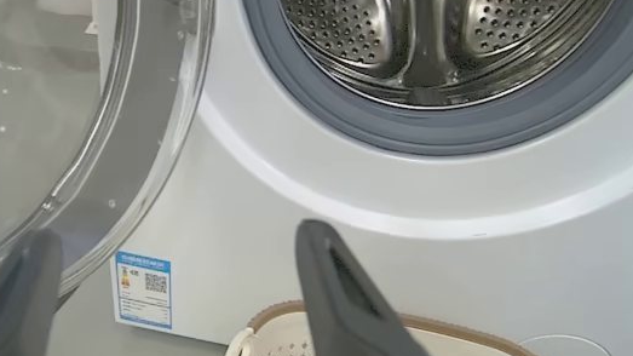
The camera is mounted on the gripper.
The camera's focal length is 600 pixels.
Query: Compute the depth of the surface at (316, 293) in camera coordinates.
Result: I'd estimate 9.5 centimeters.
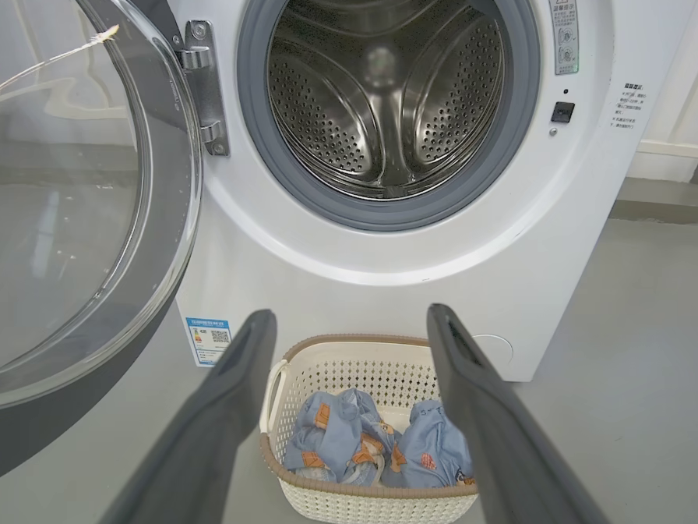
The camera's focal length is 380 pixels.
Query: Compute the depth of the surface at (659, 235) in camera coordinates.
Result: I'd estimate 115.1 centimeters.
